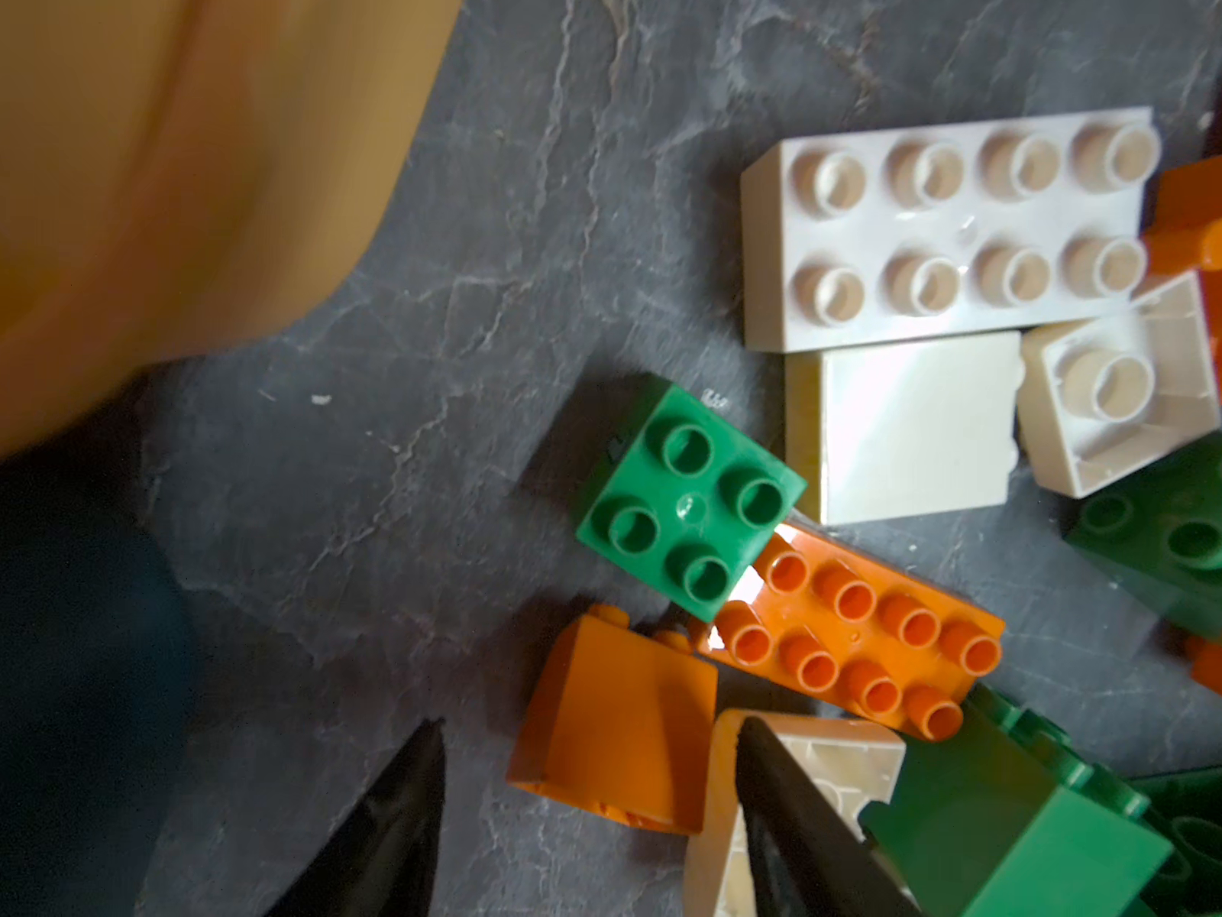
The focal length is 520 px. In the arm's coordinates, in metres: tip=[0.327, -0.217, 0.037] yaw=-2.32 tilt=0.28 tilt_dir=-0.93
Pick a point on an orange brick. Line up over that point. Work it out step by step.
Orange brick: at (833, 625)
Going straight down, the gripper lands at: (591, 745)
Offset right in the picture ~ 0.054 m
Offset up in the picture ~ 0.013 m
Picture right, in the arm's axes = (cos(yaw), sin(yaw)) = (cos(-2.32), sin(-2.32)) = (-0.681, -0.732)
Picture up, in the arm's axes = (-sin(yaw), cos(yaw)) = (0.732, -0.681)
Move = offset right * picture right + offset up * picture up = 0.054 * (-0.681, -0.732) + 0.013 * (0.732, -0.681) = (-0.027, -0.048) m
Goal = tip + move = (0.327, -0.217) + (-0.027, -0.048) = (0.300, -0.265) m
Distance to move = sqrt((-0.027)**2 + (-0.048)**2) = 0.055 m
Lined up already (within 0.02 m)? 0.055 >= 0.02, so no
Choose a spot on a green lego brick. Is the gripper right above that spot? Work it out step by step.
Green lego brick: at (685, 498)
Going straight down, the gripper lands at: (591, 745)
Offset right in the picture ~ 0.017 m
Offset up in the picture ~ 0.043 m
Picture right, in the arm's axes = (cos(yaw), sin(yaw)) = (cos(-2.32), sin(-2.32)) = (-0.681, -0.732)
Picture up, in the arm's axes = (-sin(yaw), cos(yaw)) = (0.732, -0.681)
Move = offset right * picture right + offset up * picture up = 0.017 * (-0.681, -0.732) + 0.043 * (0.732, -0.681) = (0.020, -0.042) m
Goal = tip + move = (0.327, -0.217) + (0.020, -0.042) = (0.347, -0.259) m
Distance to move = sqrt(0.020**2 + (-0.042)**2) = 0.047 m
Lined up (within 0.02 m)? 0.047 >= 0.02, so no
